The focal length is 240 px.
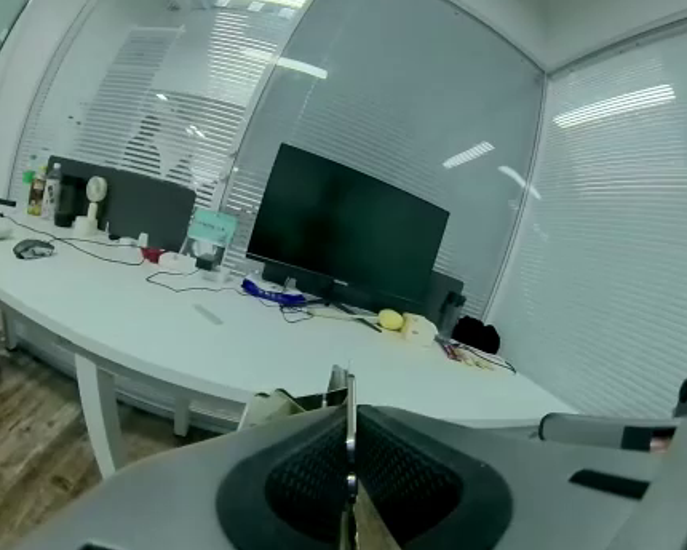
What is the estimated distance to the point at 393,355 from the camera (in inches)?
23.03

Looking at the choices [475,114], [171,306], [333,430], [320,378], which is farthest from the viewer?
[475,114]

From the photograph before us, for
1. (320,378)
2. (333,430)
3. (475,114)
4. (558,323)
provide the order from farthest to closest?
1. (475,114)
2. (558,323)
3. (320,378)
4. (333,430)

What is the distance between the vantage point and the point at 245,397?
29.5 centimetres

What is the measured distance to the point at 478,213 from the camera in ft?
3.23

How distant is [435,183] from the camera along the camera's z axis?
3.061 ft

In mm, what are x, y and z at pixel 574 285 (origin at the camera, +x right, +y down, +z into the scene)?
(871, 25, 694)

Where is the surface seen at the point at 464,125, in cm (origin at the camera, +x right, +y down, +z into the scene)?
(52.8, -67.6, 91.9)

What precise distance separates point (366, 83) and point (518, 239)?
96.9 cm

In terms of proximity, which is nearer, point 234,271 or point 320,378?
point 320,378

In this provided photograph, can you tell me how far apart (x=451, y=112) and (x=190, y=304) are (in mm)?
1196

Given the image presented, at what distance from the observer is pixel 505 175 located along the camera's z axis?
986 millimetres

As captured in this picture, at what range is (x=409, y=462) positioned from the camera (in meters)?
0.07

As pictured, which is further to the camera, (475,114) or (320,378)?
(475,114)

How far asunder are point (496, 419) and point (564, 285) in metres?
0.69

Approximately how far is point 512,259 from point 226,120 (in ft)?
4.43

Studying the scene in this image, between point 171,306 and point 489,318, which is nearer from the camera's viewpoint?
point 171,306

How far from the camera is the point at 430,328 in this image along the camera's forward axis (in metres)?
0.74

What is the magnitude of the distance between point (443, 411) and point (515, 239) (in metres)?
1.00

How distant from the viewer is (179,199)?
738 mm

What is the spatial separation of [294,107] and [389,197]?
0.50 m

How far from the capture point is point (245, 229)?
0.83m

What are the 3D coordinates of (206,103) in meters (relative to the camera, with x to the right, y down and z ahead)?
(-0.514, -0.651, 0.746)
